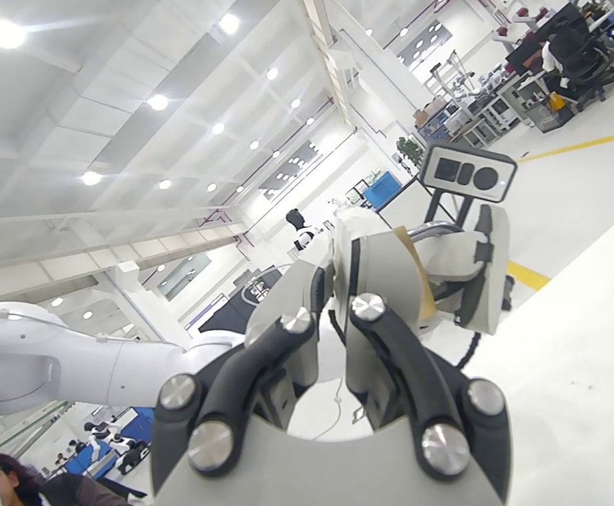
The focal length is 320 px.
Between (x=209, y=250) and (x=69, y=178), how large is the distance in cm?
330.8

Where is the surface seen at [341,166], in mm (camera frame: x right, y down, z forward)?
(747, -1768, 6168)

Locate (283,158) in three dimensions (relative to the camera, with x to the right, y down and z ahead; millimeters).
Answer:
(-434, -2020, 6494)

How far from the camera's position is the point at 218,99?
13.984 feet

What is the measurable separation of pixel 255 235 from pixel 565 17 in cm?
564.8

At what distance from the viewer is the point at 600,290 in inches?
16.75

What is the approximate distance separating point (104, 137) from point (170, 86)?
95.3 cm

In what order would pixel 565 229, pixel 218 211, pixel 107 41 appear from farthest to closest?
pixel 218 211, pixel 107 41, pixel 565 229

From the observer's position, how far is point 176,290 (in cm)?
676.8

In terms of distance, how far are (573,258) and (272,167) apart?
570.1cm

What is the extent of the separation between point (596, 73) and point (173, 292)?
7430 millimetres

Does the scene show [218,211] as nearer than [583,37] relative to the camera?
No

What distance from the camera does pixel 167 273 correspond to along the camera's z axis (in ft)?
21.59

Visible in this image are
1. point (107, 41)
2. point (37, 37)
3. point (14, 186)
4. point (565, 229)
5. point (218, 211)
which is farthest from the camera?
point (218, 211)

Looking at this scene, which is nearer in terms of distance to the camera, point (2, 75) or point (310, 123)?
point (2, 75)

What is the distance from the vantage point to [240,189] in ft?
22.12

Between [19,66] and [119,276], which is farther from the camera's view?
[119,276]

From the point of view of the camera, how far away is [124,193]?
14.998 ft

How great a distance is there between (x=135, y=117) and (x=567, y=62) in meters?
4.72

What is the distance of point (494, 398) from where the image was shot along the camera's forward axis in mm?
66

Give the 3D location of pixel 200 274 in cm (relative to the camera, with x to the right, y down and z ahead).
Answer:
(-213.3, 39.5, 666.3)

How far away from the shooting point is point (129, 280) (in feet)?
16.93

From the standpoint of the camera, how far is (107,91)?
2.93 meters
